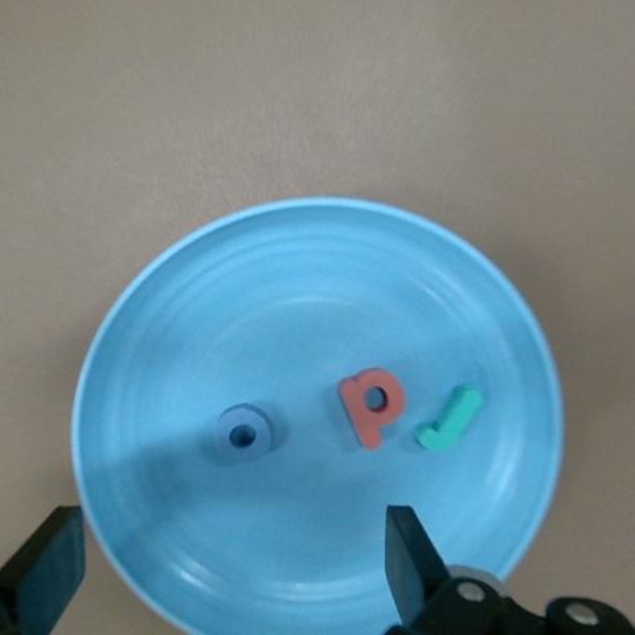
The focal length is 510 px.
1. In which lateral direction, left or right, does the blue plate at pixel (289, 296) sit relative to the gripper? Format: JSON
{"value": "right"}
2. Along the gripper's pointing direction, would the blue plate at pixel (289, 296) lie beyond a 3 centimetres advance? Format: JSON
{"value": true}
